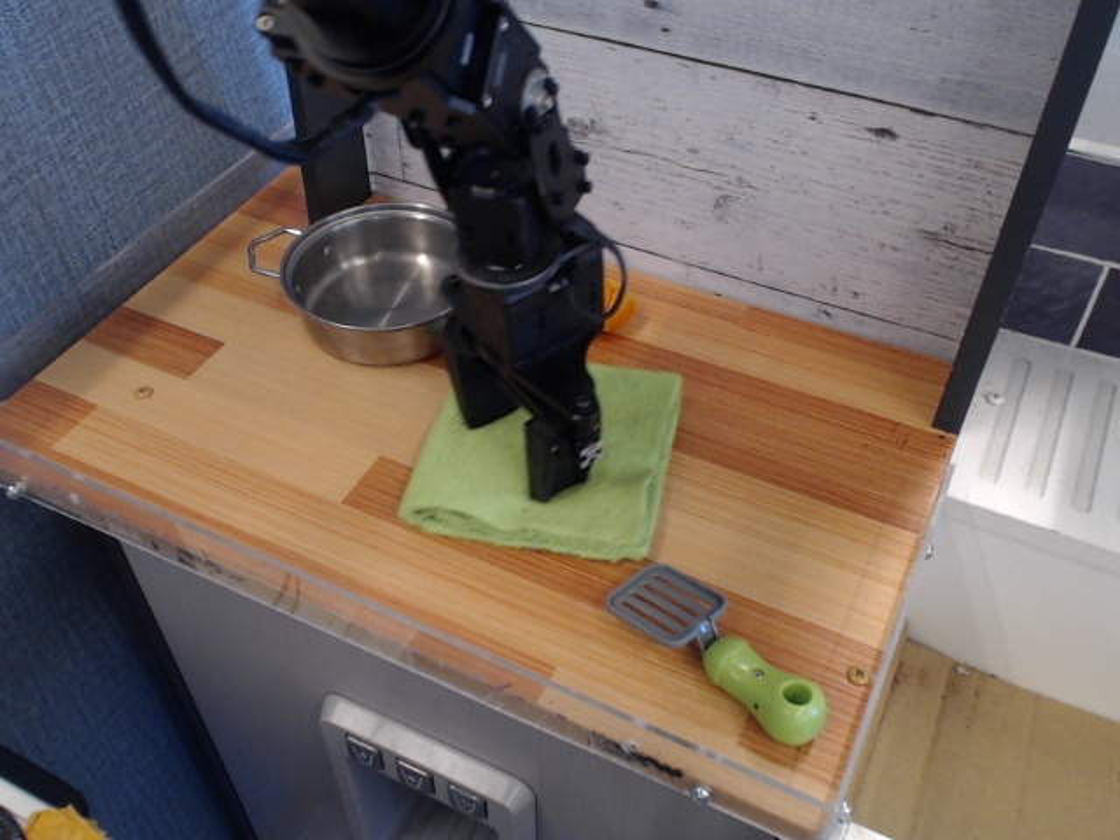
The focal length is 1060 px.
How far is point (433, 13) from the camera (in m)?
0.262
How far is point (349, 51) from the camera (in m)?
0.268
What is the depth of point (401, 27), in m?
0.257
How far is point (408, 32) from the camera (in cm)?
26.1
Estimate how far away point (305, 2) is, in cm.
25.7
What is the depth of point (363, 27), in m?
0.265
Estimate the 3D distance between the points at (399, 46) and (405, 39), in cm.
0.2
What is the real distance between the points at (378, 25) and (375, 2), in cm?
1.7
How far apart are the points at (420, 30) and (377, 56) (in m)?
0.013
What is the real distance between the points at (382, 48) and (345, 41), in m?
0.010
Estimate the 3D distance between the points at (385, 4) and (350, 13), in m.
0.013
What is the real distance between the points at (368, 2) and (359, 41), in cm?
2.4
